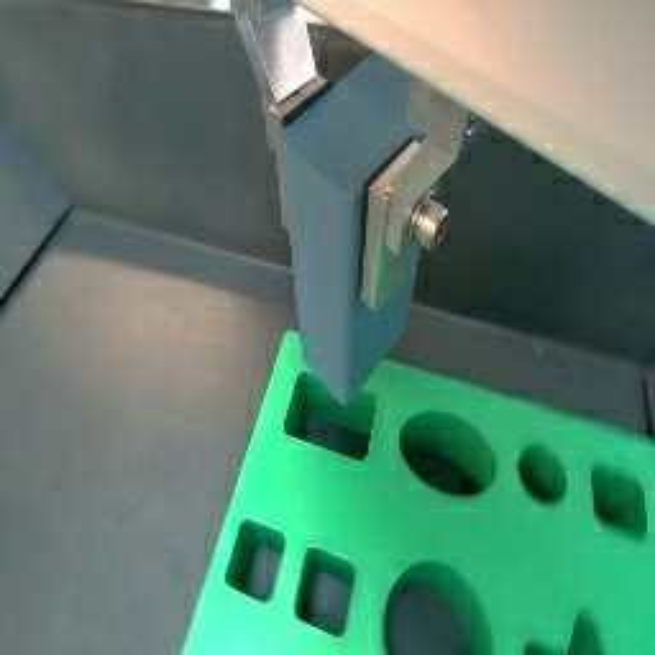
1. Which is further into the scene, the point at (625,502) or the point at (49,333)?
the point at (49,333)
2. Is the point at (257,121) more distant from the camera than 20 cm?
yes
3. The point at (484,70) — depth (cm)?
7.2 cm
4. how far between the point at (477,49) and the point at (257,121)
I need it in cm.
25.5 cm
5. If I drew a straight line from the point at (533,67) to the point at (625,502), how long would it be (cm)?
23.7 cm
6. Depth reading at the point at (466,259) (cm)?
30.2 cm
